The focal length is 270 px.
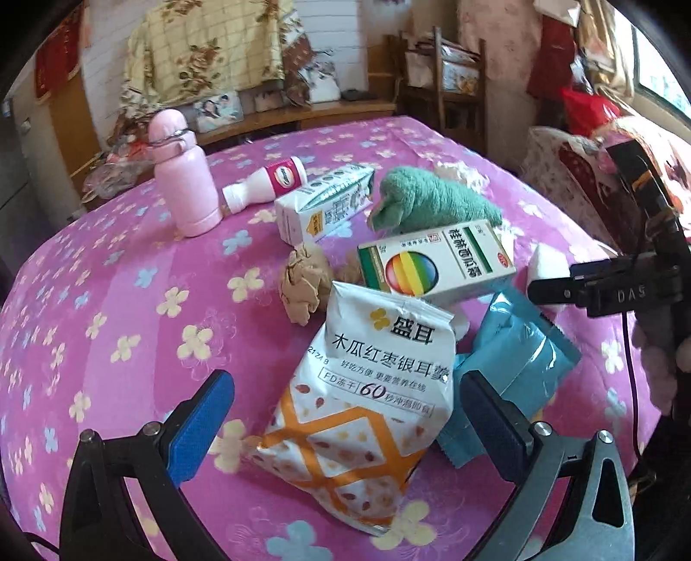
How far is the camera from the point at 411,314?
0.139m

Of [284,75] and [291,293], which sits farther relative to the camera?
[284,75]

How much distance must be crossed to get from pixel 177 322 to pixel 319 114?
4.309 feet

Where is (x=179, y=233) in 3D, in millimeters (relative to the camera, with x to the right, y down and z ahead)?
(-227, -87, 306)

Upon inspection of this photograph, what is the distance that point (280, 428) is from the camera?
0.386 ft

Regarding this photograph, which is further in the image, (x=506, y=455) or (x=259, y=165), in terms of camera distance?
(x=259, y=165)

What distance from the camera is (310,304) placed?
176mm

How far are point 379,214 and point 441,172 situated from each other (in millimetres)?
229

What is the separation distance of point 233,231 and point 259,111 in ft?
4.620

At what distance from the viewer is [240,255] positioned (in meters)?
0.258

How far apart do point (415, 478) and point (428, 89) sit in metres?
1.575

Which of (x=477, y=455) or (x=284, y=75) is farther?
(x=284, y=75)

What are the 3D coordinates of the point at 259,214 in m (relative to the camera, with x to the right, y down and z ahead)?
(-0.107, -0.102, 0.309)

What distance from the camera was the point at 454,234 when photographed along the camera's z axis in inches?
6.62

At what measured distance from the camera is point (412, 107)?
49.23 inches

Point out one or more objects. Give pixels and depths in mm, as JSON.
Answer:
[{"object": "snack bag", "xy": [367, 414], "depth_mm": 117}]

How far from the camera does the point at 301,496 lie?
0.117m

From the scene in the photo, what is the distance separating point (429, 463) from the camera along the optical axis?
0.412 ft
